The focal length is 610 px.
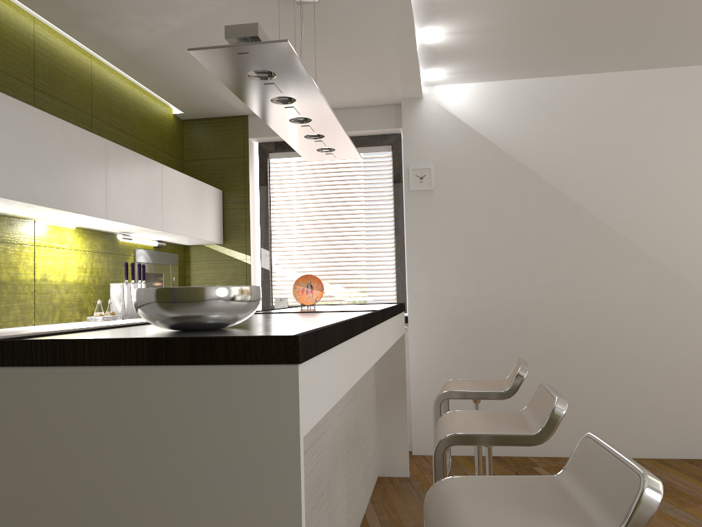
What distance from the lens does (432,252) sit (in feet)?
14.9

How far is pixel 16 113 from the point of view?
2.56 m

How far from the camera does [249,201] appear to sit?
490 centimetres

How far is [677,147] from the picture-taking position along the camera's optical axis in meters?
4.31

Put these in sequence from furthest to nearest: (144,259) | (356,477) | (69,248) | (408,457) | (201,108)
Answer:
(201,108)
(144,259)
(408,457)
(69,248)
(356,477)

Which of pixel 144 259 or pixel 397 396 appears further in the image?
pixel 144 259

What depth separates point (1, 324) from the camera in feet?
9.48

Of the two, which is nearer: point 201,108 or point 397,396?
point 397,396

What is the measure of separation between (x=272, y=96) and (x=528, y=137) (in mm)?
2655

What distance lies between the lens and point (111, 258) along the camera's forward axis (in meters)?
3.86

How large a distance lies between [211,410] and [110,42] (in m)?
2.98

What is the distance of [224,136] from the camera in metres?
4.95

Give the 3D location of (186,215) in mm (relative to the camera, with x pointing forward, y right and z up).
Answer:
(4219, -1140, 331)

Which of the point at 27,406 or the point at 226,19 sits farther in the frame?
the point at 226,19

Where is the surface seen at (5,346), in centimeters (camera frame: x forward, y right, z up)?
(123, -70, -17)

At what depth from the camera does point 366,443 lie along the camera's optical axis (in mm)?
3501

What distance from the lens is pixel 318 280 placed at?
347 cm

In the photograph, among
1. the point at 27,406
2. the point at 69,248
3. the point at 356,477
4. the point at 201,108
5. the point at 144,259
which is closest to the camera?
the point at 27,406

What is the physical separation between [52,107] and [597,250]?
364cm

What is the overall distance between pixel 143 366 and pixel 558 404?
134cm

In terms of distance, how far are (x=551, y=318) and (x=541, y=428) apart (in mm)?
2576

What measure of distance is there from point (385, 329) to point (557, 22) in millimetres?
2147

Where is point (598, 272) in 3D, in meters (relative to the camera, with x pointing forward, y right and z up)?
(4.35, 1.77, -0.06)
